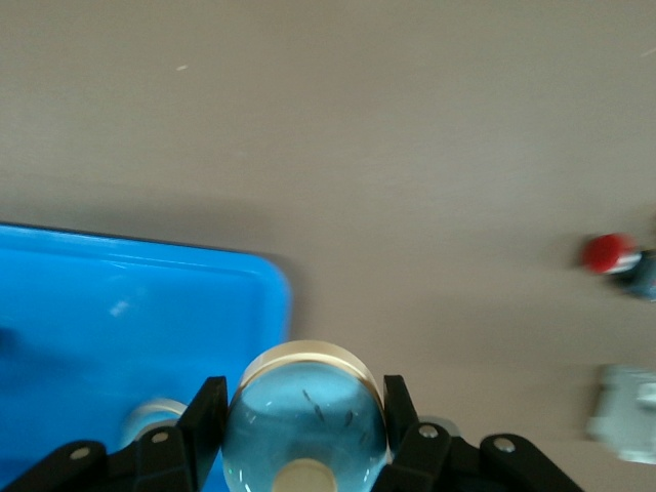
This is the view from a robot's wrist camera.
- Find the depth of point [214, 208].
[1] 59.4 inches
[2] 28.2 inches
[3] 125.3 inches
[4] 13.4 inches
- [4] 13.4 inches
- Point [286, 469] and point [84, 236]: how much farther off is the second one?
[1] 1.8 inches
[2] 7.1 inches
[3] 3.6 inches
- [2] 7.1 inches
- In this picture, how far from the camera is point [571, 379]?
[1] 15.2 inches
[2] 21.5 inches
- [1] 15.2 inches
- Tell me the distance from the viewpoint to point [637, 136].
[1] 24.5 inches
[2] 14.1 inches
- [2] 14.1 inches
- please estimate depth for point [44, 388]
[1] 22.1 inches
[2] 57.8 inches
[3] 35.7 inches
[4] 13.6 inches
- [4] 13.6 inches
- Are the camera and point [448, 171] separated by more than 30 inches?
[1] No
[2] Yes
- [1] No
